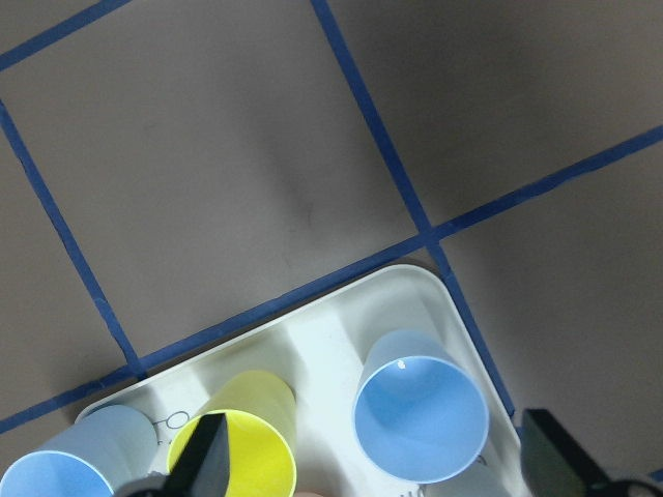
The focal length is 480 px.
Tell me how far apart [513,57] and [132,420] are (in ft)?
1.21

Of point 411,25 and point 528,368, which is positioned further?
point 528,368

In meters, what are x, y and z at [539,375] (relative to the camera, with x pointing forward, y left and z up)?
(0.352, -0.150, -0.092)

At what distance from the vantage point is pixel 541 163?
330mm

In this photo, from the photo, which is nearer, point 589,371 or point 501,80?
point 501,80

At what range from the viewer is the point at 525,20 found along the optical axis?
0.32m

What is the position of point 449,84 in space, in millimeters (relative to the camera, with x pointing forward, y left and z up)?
(325, -78, 113)

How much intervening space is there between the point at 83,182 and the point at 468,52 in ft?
0.93

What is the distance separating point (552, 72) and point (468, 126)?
0.213 ft

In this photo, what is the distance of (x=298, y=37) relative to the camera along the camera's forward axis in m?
0.33

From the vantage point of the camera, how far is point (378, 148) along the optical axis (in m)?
0.33

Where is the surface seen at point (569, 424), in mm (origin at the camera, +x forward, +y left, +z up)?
(357, -175, -129)

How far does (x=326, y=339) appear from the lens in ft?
1.15

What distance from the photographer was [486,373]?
34.1 centimetres

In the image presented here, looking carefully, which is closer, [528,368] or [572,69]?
[572,69]

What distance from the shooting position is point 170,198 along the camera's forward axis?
1.125 ft

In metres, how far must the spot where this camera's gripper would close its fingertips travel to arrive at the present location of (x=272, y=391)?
0.17

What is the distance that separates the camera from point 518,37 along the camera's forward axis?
320mm

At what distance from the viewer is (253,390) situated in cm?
31.3

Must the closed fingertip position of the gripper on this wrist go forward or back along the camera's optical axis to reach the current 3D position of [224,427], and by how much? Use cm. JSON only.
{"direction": "back", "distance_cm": 1.9}

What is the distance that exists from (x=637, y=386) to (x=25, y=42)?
50.0 centimetres

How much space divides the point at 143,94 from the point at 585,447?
1.350 feet

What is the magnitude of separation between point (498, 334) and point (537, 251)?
0.07 meters

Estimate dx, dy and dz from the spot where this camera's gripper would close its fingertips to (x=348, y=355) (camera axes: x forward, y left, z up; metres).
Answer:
(0.192, 0.002, -0.020)

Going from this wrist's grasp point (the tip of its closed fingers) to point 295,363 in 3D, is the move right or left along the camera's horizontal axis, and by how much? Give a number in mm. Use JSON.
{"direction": "left", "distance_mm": 41}
